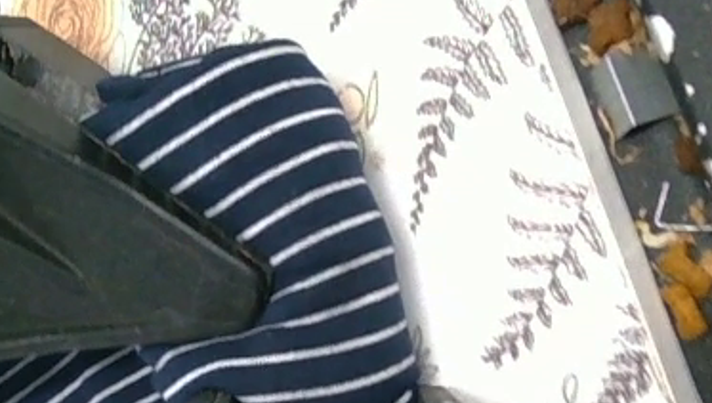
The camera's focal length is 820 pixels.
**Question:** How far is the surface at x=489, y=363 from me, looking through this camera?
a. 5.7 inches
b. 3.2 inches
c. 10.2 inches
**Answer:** a

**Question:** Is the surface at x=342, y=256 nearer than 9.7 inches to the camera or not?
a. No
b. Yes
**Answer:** b

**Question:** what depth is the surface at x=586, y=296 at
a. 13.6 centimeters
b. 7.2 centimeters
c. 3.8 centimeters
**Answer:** a

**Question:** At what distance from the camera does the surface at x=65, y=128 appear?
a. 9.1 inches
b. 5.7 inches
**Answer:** b

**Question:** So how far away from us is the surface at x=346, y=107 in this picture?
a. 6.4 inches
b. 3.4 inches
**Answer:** a

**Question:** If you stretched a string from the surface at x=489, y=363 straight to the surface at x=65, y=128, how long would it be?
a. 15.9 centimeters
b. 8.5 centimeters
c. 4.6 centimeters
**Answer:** b

